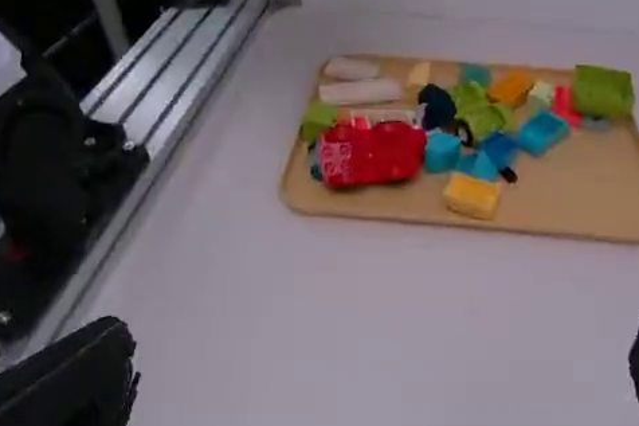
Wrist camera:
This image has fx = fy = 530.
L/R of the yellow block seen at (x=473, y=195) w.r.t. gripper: right
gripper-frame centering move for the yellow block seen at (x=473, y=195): right 84 millimeters; down 182 millimeters
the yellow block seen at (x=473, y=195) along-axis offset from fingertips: 361 millimeters
